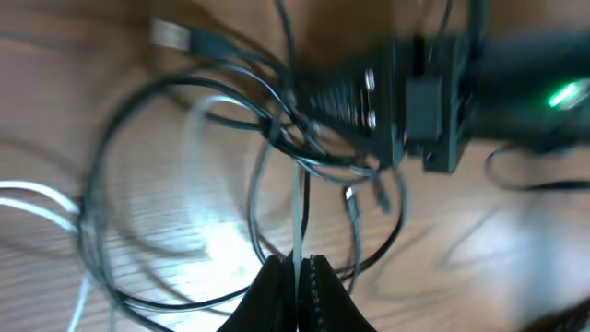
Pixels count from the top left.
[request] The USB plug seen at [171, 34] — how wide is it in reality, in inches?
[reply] I'd say 0.6 in.
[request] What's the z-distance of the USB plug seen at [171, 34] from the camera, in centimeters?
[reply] 19.3 cm from the camera.
